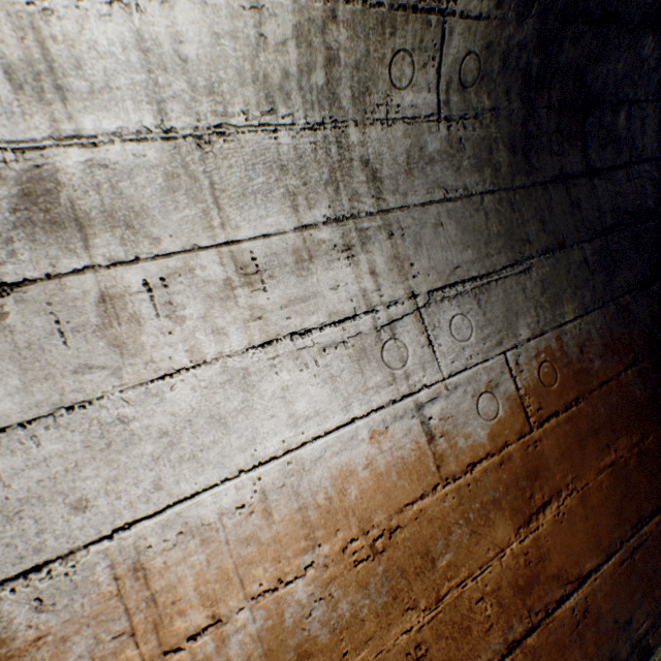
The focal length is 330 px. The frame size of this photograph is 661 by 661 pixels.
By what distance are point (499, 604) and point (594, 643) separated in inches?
20.5

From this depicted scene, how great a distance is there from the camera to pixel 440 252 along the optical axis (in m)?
1.33

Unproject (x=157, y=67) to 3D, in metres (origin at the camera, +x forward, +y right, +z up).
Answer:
(0.88, -0.46, 0.70)

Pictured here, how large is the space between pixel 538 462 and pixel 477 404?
1.24 feet

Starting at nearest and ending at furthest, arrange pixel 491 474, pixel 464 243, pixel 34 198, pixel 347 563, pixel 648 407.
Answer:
pixel 34 198 → pixel 347 563 → pixel 491 474 → pixel 464 243 → pixel 648 407

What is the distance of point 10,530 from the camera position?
0.77m

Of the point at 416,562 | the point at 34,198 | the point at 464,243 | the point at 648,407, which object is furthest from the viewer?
the point at 648,407

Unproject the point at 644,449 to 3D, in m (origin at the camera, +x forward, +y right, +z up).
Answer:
(1.59, 1.51, -0.57)

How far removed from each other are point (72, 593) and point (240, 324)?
2.50 feet

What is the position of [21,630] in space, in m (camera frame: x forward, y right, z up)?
(0.75, -0.70, -0.68)

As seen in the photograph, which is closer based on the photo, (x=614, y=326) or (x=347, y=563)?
(x=347, y=563)

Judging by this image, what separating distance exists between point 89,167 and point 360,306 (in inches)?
34.4

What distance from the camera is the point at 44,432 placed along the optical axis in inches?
32.1

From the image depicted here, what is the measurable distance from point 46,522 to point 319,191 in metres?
1.19

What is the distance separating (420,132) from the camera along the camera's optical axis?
1.29 meters

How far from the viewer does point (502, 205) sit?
149 centimetres

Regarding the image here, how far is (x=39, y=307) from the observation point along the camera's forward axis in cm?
84

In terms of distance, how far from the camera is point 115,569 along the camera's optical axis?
823 millimetres

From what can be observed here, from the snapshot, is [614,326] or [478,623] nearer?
[478,623]

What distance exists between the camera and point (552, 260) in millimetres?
1563

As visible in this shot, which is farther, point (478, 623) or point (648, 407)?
point (648, 407)

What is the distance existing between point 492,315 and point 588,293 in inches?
25.3

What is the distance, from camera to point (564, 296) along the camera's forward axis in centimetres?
156
